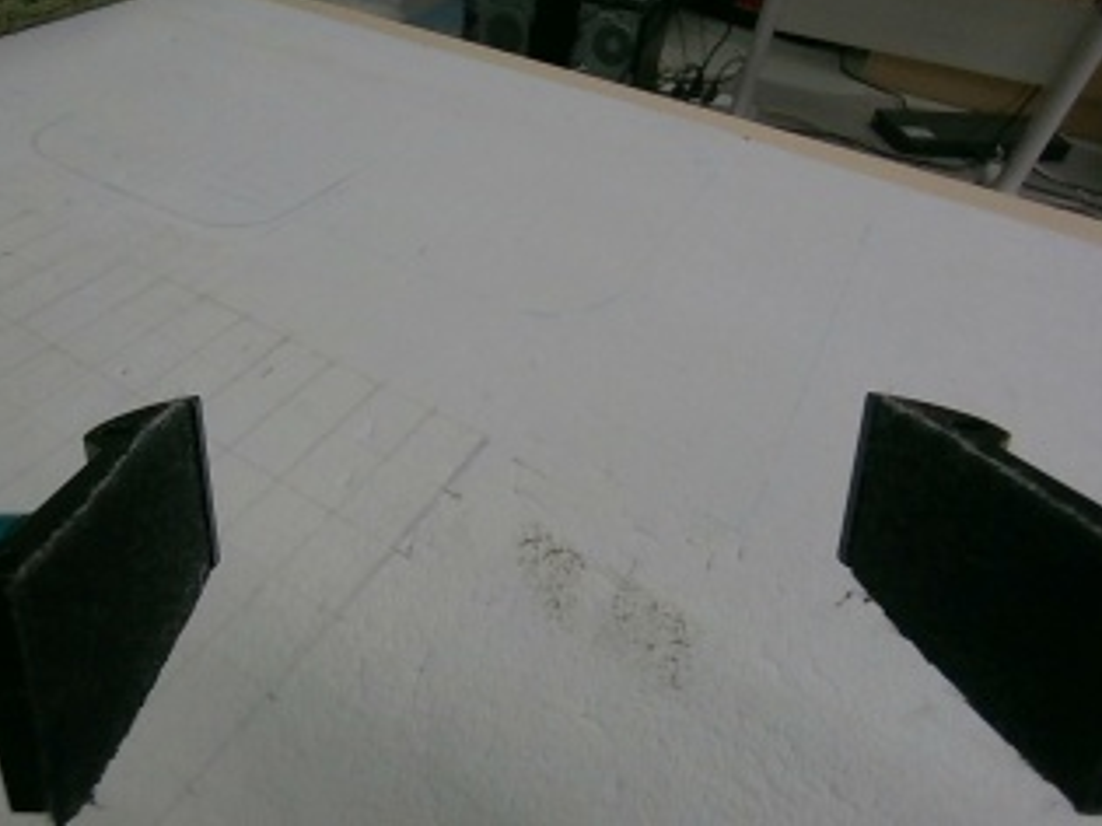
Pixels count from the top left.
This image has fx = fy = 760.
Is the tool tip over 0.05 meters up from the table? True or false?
True.
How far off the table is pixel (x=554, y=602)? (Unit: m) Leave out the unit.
0.000
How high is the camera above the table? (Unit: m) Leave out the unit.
0.165
